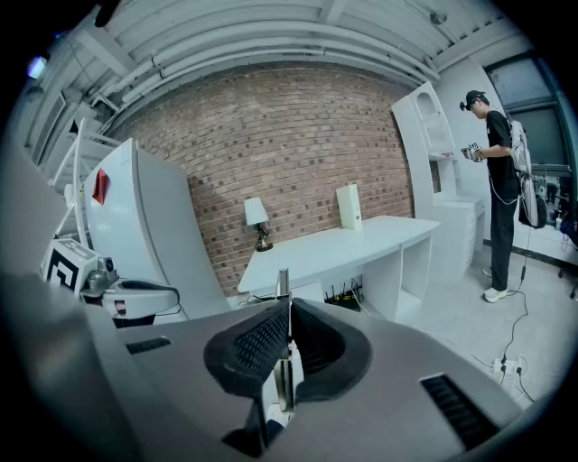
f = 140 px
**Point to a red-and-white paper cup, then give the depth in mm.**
I can't tell, because I don't see any red-and-white paper cup.

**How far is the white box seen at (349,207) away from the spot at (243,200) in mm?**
813 mm

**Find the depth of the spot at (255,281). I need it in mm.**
Close to 562 mm.

